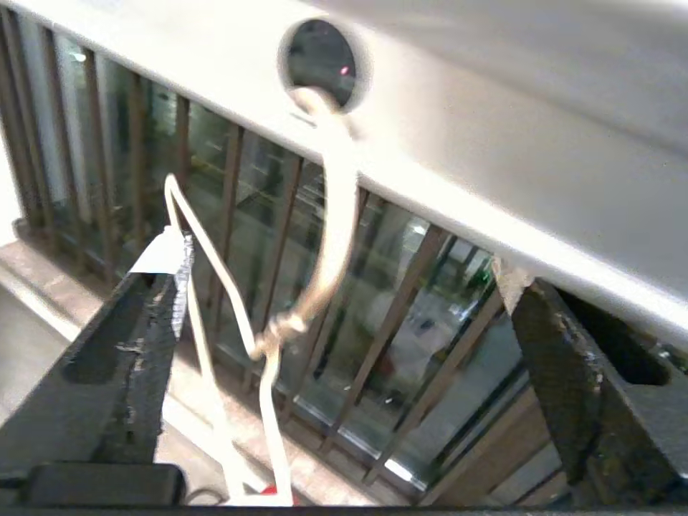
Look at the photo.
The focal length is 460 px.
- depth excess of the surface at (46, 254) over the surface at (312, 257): 1.9 feet.
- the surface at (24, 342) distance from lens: 4.8 feet.
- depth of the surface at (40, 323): 5.0 feet.
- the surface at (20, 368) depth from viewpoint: 4.6 feet.
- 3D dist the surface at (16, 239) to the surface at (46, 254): 0.5 feet.
